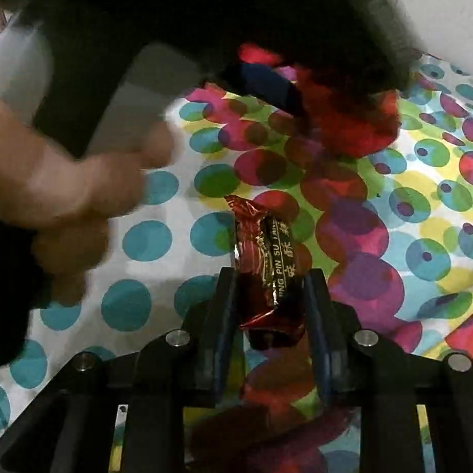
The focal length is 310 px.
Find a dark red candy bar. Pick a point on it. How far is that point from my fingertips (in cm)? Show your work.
Where the fingertips would meet: pixel (273, 283), depth ≈ 12.9 cm
Dark red candy bar: pixel (270, 299), depth ≈ 10.5 cm
Forward = object depth - fingertip depth = 10.5 - 12.9 = -2.4 cm
Right of the fingertips ≈ -0.1 cm
Down from the fingertips ≈ -0.1 cm
Total distance = √(forward² + right² + down²) = √((-2.4)² + (-0.1)² + (-0.1)²) = 2.4 cm
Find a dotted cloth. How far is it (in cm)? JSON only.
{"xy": [426, 233], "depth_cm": 14.8}
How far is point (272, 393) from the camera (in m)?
0.094
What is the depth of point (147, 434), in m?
0.047
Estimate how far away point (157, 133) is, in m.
0.077
